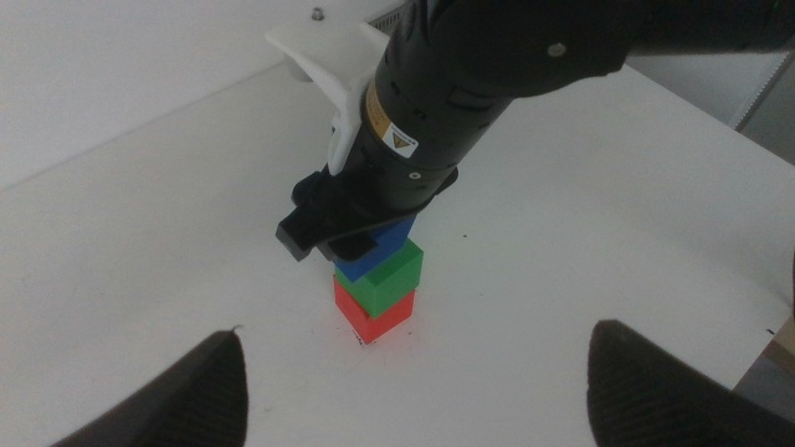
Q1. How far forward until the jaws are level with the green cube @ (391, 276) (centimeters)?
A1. about 27.3cm

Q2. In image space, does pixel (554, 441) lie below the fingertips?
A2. yes

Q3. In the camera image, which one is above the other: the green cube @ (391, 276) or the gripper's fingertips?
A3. the green cube @ (391, 276)

